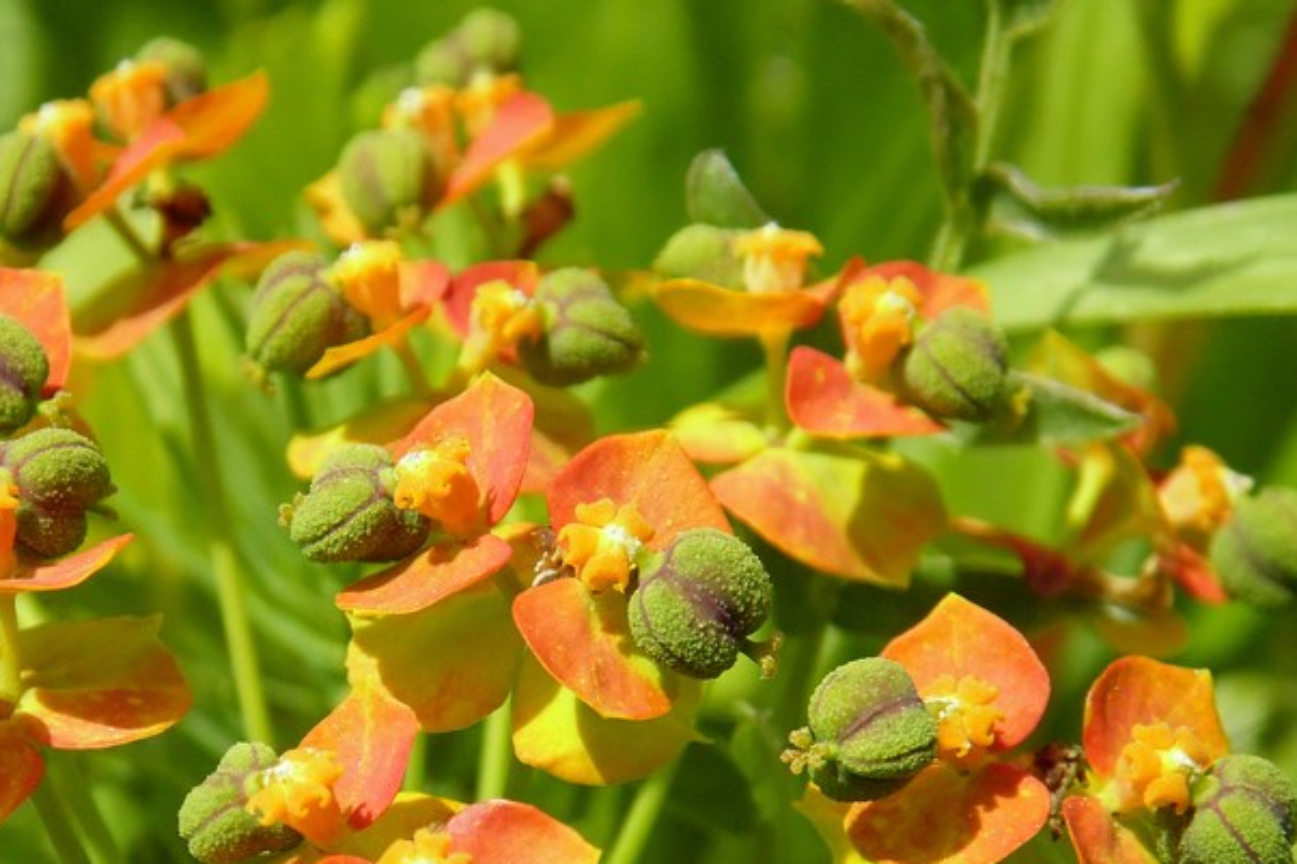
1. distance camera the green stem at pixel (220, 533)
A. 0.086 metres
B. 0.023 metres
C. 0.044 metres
A
